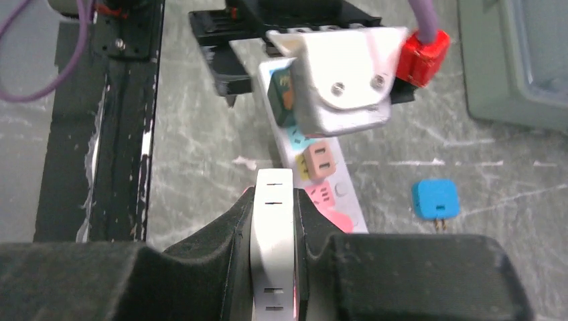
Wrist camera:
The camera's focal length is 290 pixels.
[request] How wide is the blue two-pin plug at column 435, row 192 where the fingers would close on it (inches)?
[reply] Around 2.7 in, I'd say.
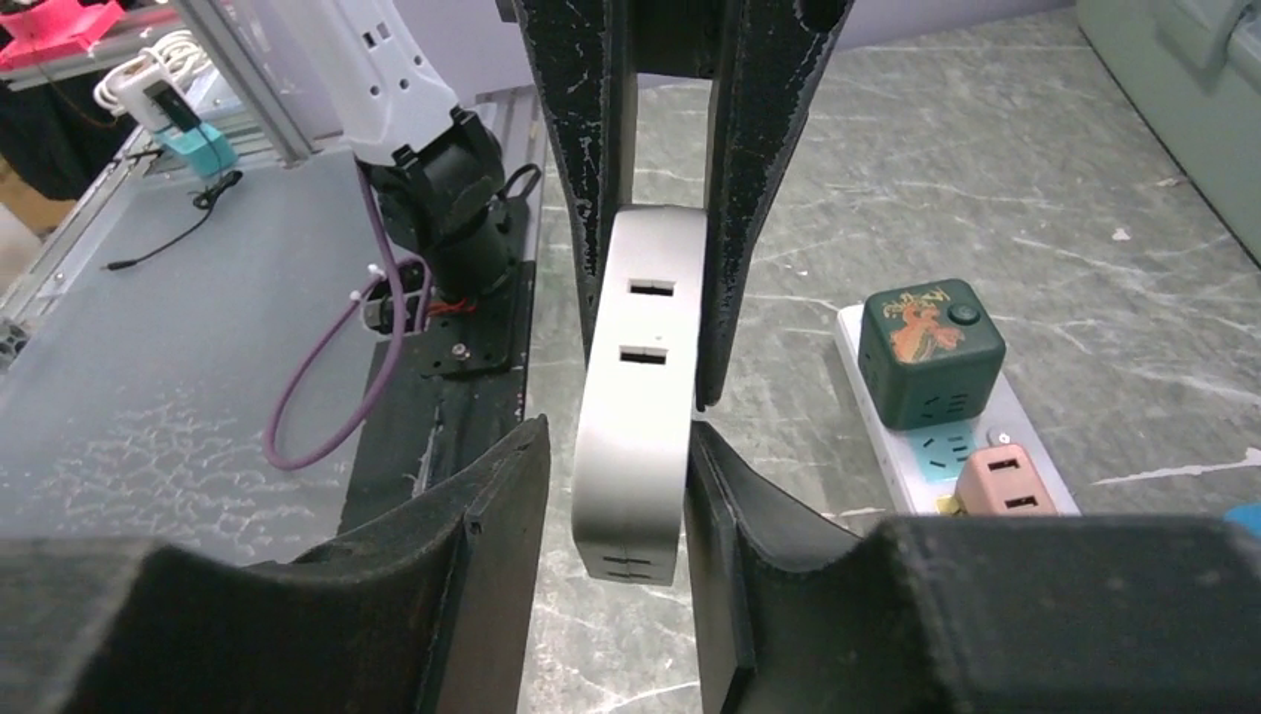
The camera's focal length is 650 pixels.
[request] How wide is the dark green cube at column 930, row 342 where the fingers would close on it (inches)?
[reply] Around 2.9 in, I'd say.
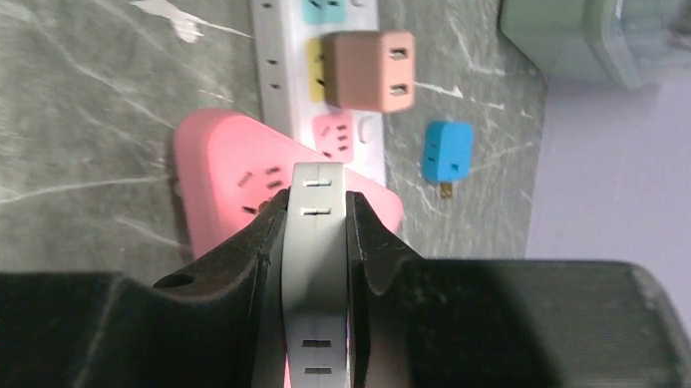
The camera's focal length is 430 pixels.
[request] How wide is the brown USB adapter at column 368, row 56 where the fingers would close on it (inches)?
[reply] Around 1.9 in, I'd say.
